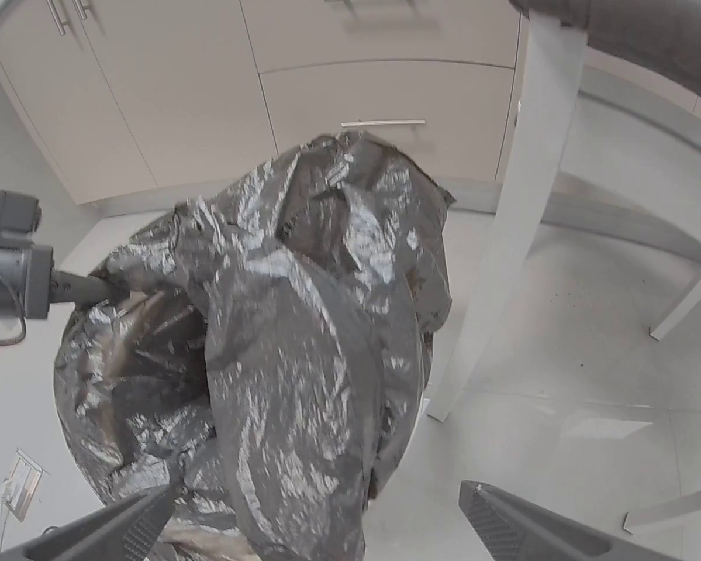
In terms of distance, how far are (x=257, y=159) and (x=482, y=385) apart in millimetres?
635

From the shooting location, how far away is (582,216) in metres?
0.64

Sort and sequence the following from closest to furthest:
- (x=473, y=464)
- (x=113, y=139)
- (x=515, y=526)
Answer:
(x=515, y=526)
(x=473, y=464)
(x=113, y=139)

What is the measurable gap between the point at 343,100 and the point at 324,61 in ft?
0.26

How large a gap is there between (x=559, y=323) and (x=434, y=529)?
1.324 feet

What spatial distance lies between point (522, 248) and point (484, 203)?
58.3 centimetres

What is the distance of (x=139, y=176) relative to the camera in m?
0.71

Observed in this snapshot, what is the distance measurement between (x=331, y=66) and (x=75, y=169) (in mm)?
815

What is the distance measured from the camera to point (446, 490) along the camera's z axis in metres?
0.32

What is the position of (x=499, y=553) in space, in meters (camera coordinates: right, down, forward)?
(0.045, 0.073, 0.059)

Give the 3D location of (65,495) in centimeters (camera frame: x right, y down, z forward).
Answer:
(-47.3, 33.8, 28.4)

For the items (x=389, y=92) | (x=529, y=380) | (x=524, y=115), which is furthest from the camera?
(x=389, y=92)

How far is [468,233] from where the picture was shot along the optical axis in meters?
0.67

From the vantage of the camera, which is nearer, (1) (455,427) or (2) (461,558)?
(2) (461,558)

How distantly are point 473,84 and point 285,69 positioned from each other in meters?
0.33

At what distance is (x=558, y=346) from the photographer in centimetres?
45.5

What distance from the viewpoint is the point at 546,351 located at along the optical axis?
1.478 ft

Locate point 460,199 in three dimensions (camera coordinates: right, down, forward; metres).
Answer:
(0.261, -0.195, 0.707)

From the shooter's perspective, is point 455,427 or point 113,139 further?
point 113,139

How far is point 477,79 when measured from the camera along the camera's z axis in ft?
1.55

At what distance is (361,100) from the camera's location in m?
0.54

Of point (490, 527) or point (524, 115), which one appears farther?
point (524, 115)

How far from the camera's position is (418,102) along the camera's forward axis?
20.60 inches
